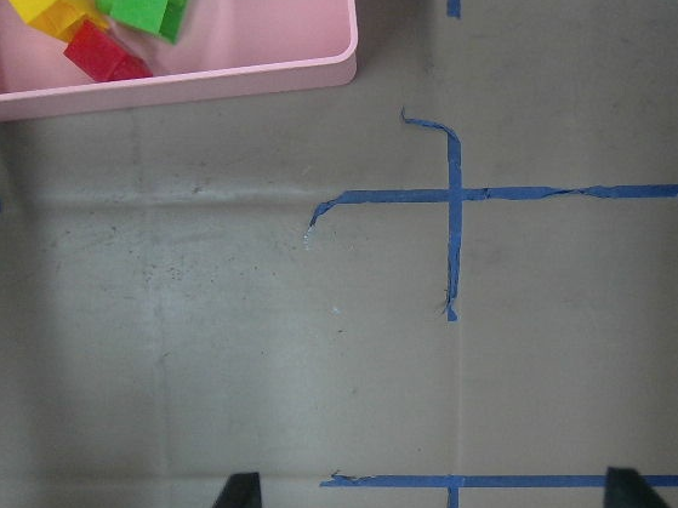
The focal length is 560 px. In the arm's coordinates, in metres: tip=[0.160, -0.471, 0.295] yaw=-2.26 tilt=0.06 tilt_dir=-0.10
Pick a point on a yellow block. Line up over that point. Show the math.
Yellow block: pixel (55, 12)
Going straight down, the gripper lands at: (417, 329)
Error right in the picture: about -0.247 m
Error up in the picture: about 0.236 m
Picture right, in the arm's axes = (cos(yaw), sin(yaw)) = (cos(-2.26), sin(-2.26)) = (-0.636, -0.772)
Picture up, in the arm's axes = (-sin(yaw), cos(yaw)) = (0.772, -0.636)
Move = error right * picture right + error up * picture up = -0.247 * (-0.636, -0.772) + 0.236 * (0.772, -0.636) = (0.339, 0.041) m
New position = tip + move = (0.160, -0.471) + (0.339, 0.041) = (0.499, -0.430) m
Length of the move = sqrt(0.339^2 + 0.041^2) = 0.341 m
Lined up to begin with (within 0.02 m)? 0.341 >= 0.02, so no
